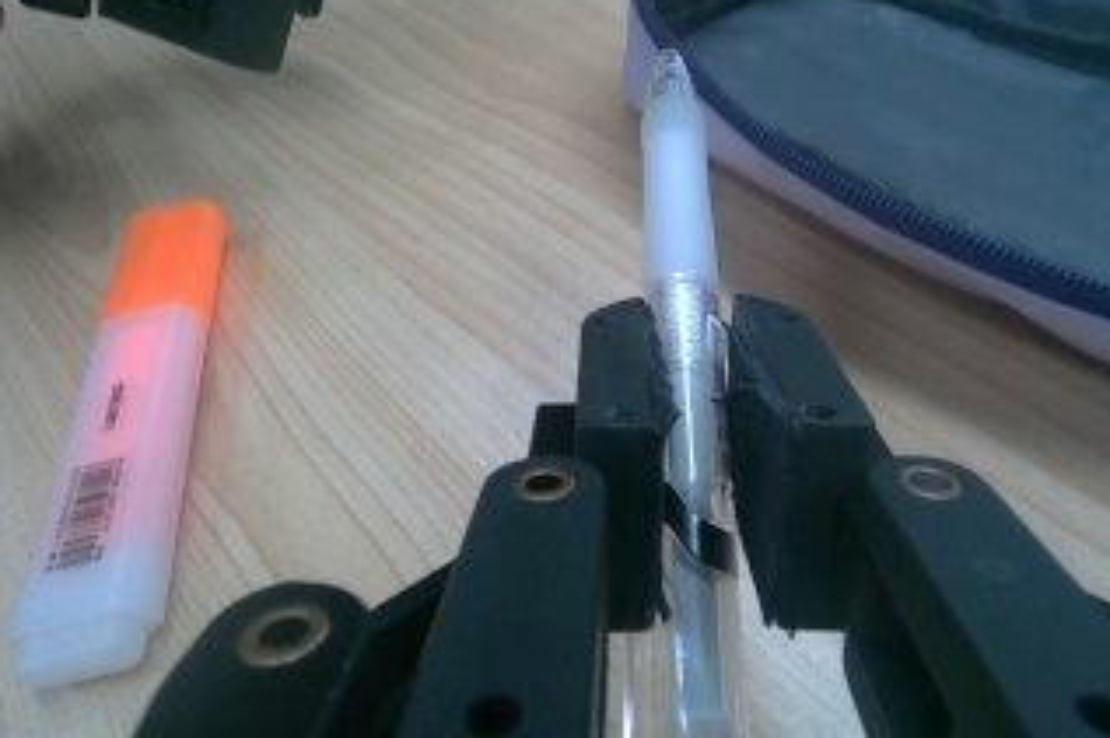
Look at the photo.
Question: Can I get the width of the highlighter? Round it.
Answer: 1 in

